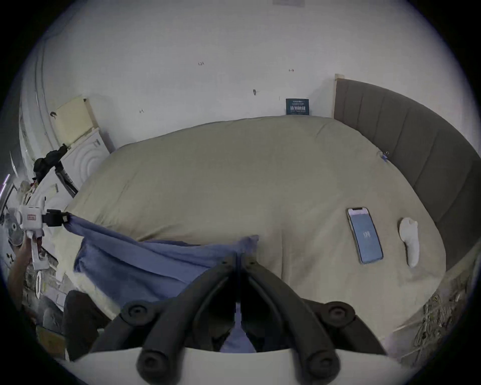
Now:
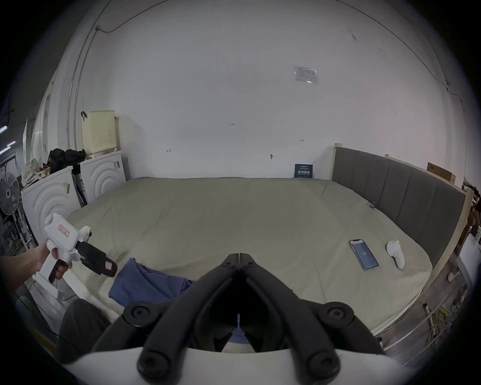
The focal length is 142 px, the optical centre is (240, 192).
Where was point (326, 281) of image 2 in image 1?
[292, 282]
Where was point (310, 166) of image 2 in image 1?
[306, 101]
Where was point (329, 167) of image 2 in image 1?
[329, 102]
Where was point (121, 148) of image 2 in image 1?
[98, 124]
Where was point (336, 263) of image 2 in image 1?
[317, 251]
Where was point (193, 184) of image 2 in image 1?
[166, 140]
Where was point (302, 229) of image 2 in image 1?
[277, 188]
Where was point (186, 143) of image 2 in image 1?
[155, 97]
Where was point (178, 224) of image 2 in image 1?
[136, 194]
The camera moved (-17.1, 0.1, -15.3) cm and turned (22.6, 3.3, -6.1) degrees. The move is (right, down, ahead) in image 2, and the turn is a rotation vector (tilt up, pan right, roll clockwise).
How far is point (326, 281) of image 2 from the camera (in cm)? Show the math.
Same point in image 1: (292, 282)
Lens distortion: too large to triangulate
Depth: about 29.3 cm
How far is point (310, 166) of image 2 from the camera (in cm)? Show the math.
Same point in image 1: (306, 101)
Lens distortion: too large to triangulate
Depth: about 121.6 cm
